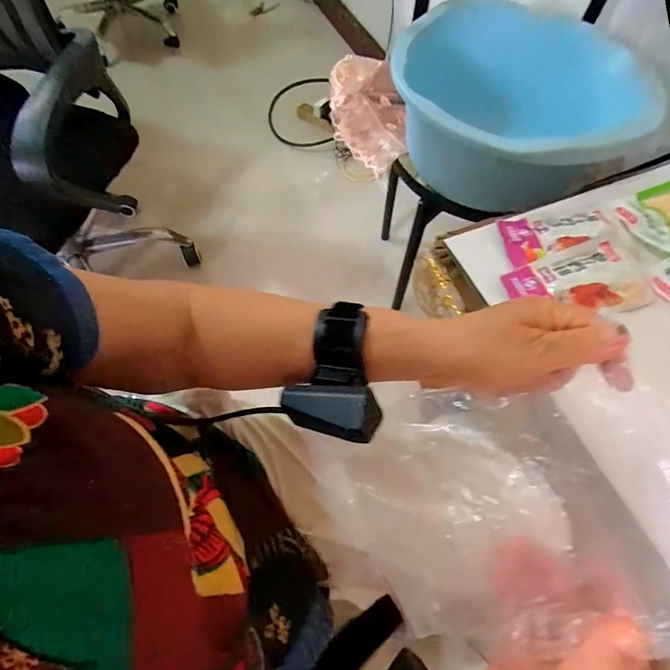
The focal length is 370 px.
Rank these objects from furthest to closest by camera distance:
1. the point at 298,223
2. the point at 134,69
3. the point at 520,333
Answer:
the point at 134,69
the point at 298,223
the point at 520,333

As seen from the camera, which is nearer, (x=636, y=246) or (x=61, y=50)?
(x=636, y=246)

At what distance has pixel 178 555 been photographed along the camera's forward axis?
0.611 feet

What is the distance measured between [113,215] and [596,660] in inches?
45.09

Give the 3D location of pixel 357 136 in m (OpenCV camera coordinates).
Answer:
(0.043, -0.377, 0.685)

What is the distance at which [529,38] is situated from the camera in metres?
0.592

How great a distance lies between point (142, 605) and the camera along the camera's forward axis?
165 millimetres

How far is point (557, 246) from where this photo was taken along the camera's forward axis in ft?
1.250

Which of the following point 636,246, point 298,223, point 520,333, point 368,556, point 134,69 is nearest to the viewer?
point 520,333

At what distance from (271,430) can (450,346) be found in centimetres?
19.2

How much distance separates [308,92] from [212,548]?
1.254 metres

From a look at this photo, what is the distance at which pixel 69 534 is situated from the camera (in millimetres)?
151

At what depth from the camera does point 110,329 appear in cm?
24.2

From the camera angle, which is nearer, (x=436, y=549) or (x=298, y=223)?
(x=436, y=549)

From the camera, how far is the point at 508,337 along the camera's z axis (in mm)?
221

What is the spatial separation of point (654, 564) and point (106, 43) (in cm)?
185.2

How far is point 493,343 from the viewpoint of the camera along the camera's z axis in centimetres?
22.4

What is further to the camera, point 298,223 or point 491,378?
point 298,223

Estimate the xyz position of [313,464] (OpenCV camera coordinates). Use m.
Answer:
(-0.019, 0.115, 0.328)

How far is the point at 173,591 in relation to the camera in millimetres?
179

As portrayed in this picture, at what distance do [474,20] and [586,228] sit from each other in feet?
1.346

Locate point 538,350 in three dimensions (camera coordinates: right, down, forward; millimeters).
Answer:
(121, 9, 216)

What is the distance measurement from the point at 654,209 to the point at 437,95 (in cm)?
43.7
